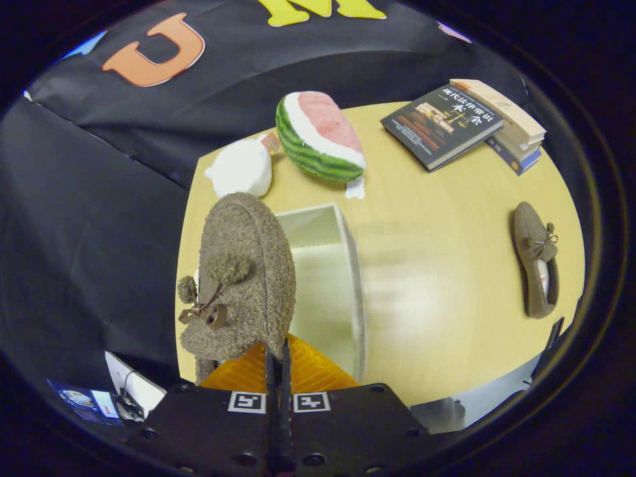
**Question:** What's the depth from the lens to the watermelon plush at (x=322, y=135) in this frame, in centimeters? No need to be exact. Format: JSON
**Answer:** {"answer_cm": 33}

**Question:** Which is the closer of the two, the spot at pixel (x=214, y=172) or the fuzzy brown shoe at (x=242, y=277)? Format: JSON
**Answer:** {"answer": "fuzzy brown shoe at (x=242, y=277)"}

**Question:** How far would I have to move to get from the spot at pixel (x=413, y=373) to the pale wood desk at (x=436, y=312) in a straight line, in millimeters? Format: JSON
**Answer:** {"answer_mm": 126}

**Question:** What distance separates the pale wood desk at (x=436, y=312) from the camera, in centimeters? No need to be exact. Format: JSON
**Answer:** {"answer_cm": 29}

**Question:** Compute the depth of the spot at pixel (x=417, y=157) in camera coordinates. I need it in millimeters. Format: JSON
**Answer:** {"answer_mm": 368}

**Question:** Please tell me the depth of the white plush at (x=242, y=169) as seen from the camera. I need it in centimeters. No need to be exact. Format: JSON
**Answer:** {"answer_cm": 39}

